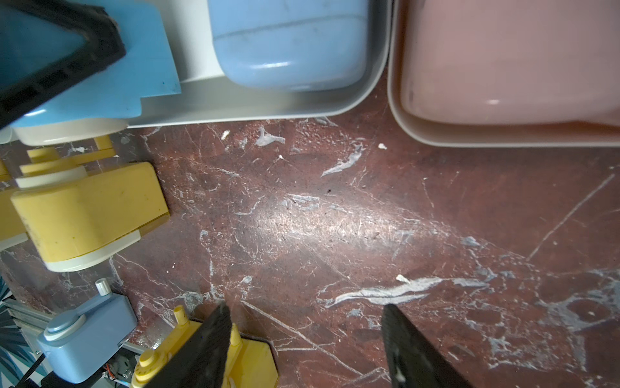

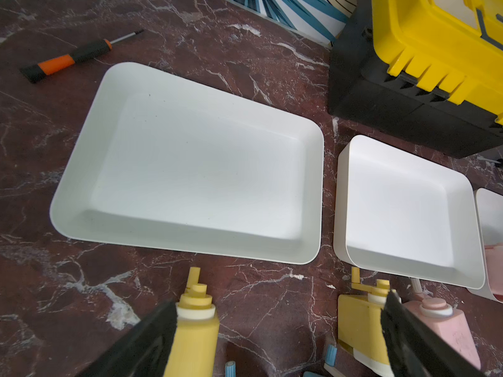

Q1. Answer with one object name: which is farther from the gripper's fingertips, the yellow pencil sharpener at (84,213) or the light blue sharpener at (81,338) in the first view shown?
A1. The light blue sharpener

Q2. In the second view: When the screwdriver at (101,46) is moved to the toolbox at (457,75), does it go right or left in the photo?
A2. Right

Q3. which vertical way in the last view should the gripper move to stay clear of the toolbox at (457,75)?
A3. Down

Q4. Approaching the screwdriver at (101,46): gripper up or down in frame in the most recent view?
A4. Up

